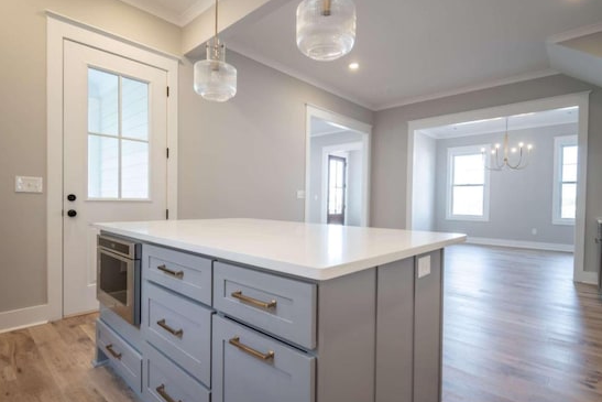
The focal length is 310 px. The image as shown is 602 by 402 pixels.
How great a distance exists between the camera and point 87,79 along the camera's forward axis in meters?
2.65

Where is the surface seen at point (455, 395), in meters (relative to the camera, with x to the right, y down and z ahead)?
(0.81, 1.03, 1.65)

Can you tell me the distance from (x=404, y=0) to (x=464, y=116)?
2756mm

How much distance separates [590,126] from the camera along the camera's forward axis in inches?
155

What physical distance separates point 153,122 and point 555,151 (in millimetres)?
7868

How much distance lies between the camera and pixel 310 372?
0.79 meters

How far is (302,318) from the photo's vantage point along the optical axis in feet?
2.64

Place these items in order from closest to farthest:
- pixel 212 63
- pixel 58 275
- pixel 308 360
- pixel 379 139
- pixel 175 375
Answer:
pixel 308 360 < pixel 175 375 < pixel 212 63 < pixel 58 275 < pixel 379 139

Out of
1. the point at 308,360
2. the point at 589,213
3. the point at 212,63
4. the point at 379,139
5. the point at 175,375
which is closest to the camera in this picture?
the point at 308,360

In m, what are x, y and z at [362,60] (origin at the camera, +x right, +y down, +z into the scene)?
(0.78, -1.79, 4.03)

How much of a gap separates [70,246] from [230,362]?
7.53 ft

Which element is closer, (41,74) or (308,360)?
(308,360)

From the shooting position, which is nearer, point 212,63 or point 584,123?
point 212,63

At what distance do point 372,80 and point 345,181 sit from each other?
4733 mm

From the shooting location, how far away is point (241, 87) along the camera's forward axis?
3794 millimetres

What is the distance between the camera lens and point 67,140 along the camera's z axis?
8.37ft

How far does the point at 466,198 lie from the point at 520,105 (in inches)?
160

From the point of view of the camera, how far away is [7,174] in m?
2.29

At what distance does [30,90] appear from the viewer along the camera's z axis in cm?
238

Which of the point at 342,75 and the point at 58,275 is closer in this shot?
the point at 58,275

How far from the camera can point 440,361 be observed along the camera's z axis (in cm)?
141

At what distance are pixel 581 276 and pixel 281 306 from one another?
187 inches

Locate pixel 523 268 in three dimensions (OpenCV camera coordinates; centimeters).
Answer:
(346, 105, 490)
